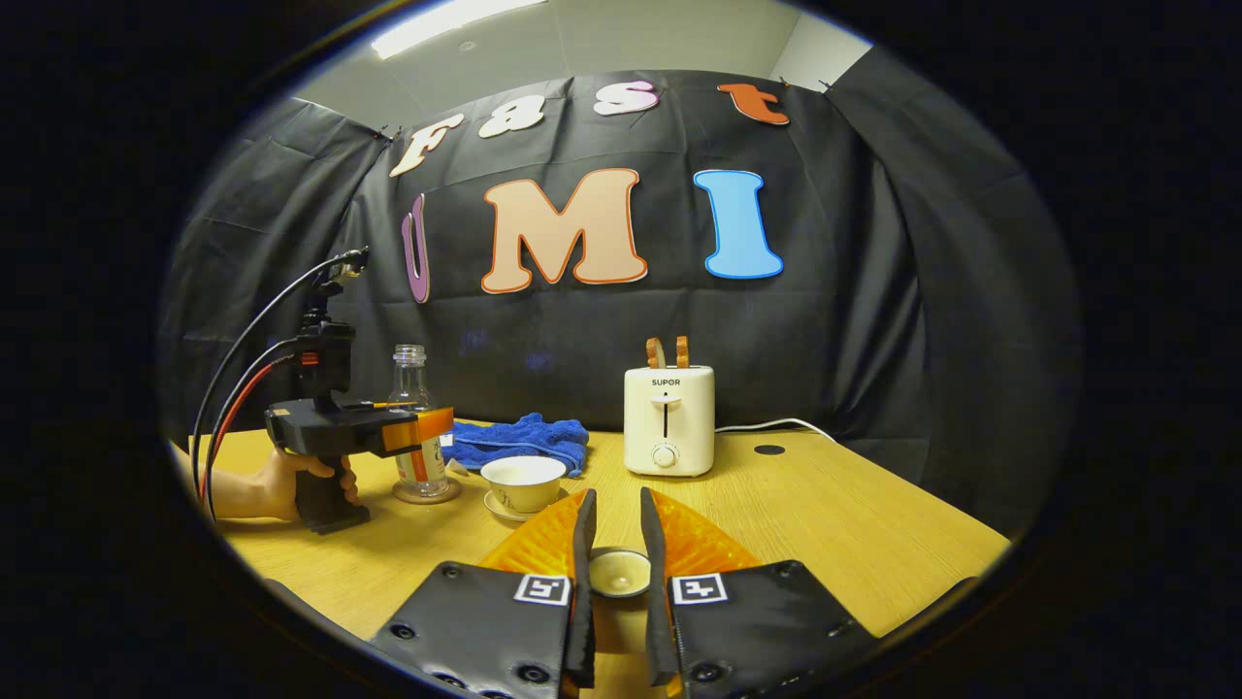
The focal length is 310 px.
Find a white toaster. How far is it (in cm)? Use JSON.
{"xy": [670, 394], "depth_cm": 39.5}
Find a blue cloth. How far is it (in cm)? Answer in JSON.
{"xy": [532, 438], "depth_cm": 43.2}
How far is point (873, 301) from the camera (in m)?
0.495
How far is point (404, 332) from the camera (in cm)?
71.9
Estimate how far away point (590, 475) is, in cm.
42.9
